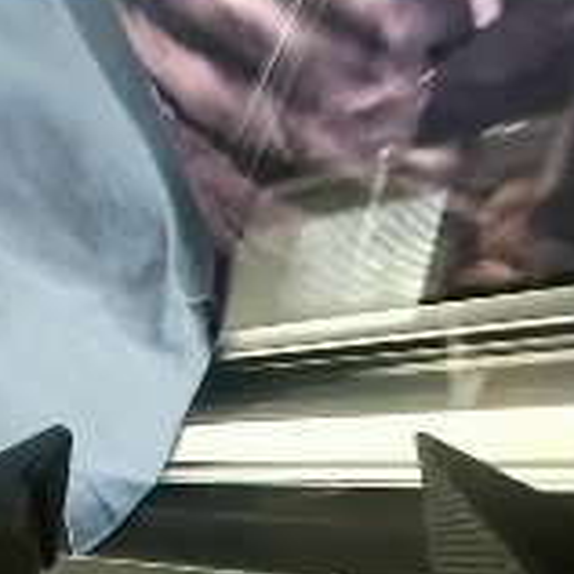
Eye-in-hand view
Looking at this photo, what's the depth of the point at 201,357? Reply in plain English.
Estimated at 27.9cm.

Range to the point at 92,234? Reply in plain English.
That's 24.7cm.

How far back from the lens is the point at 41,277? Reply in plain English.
Estimated at 26.9cm.

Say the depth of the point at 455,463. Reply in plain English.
I'd estimate 17.6cm.

